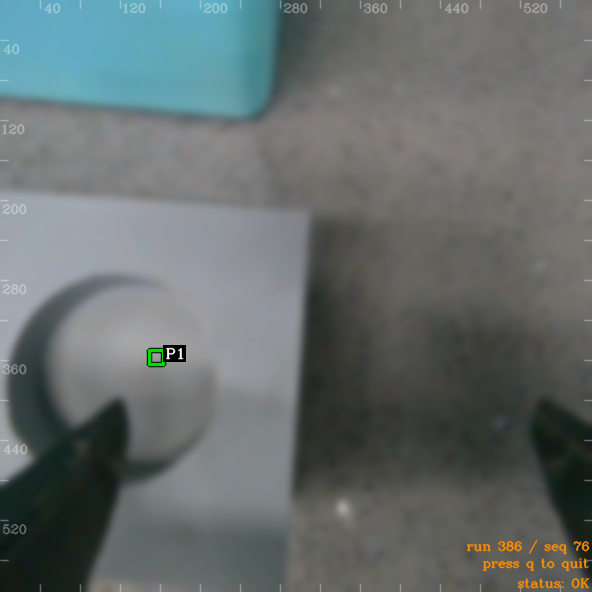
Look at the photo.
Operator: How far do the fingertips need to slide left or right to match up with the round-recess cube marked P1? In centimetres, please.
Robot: 3.9 cm left
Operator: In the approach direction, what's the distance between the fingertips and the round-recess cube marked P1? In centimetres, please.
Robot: 2.4 cm
